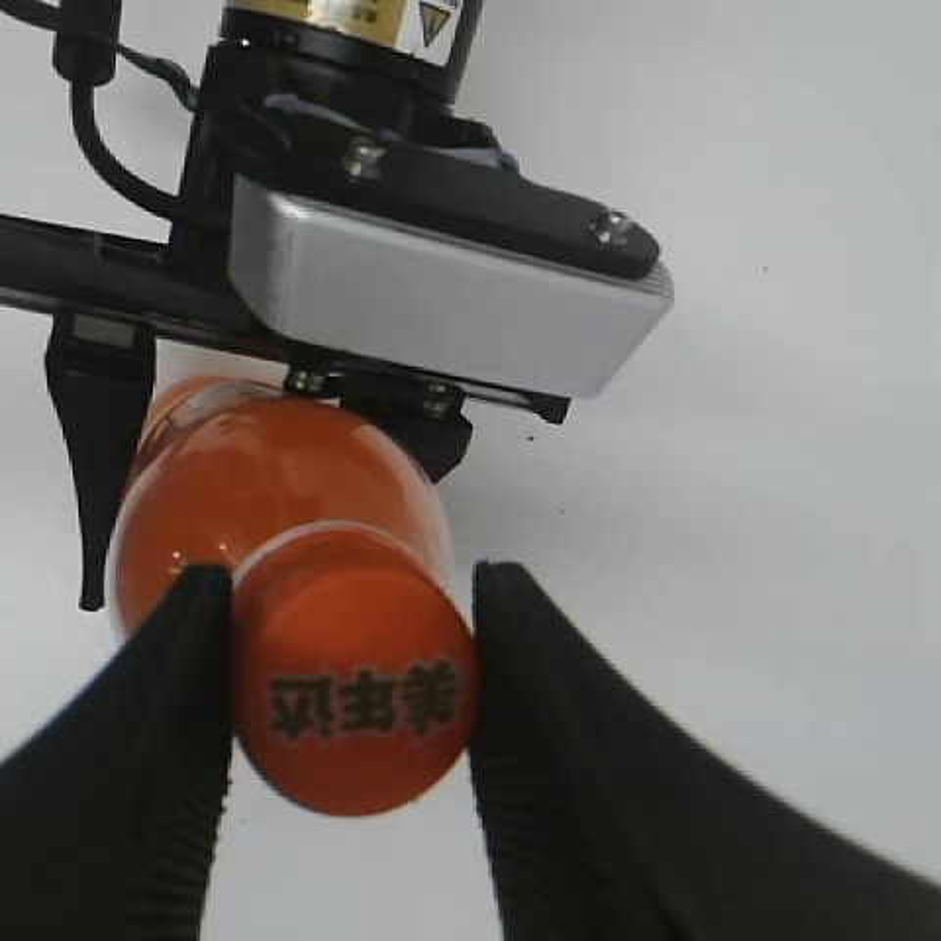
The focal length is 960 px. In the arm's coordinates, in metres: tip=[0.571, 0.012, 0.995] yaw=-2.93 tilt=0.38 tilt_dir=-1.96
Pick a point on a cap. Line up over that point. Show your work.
Cap: pixel (355, 694)
Where the gripper would land: (356, 638)
Offset right in the image ≈ -0.004 m
Offset up in the image ≈ -0.002 m
Image right, in the arm's axes = (cos(yaw), sin(yaw)) = (cos(-2.93), sin(-2.93)) = (-0.978, -0.210)
Image up, in the arm's axes = (-sin(yaw), cos(yaw)) = (0.210, -0.978)
Move = offset right * image right + offset up * image up = -0.004 * (-0.978, -0.210) + (-0.002) * (0.210, -0.978) = (0.003, 0.003) m
Target = tip + move = (0.571, 0.012) + (0.003, 0.003) = (0.574, 0.015) m
Length of the move = sqrt(0.003^2 + 0.003^2) = 0.004 m
Lined up to begin with (within 0.02 m)? 0.004 < 0.02, so yes
